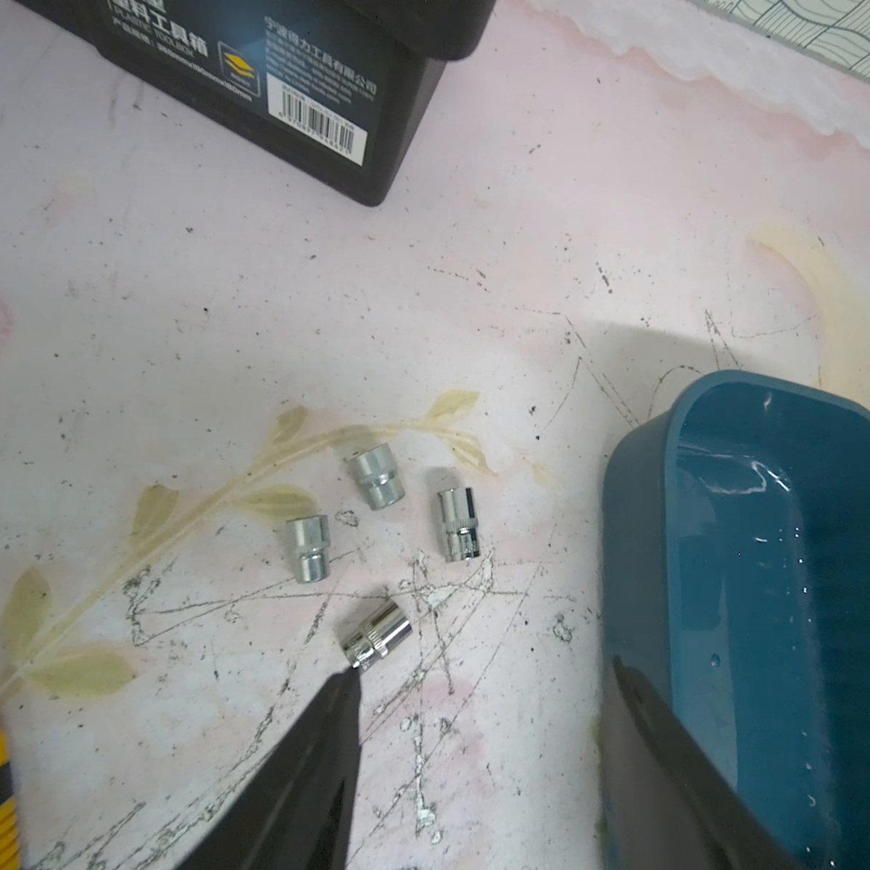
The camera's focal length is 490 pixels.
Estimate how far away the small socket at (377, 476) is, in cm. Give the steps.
True span ≈ 2.3 cm
Opposite edges: (366, 451), (391, 504)
Span in pixels = √((391 − 366)² + (504 − 451)²) = 59 px
Distance from the camera = focal length × true span ÷ span in pixels = 490 × 2.3 ÷ 59 = 19.1 cm
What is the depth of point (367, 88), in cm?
18.2
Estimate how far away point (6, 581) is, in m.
0.16
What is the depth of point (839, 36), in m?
0.48
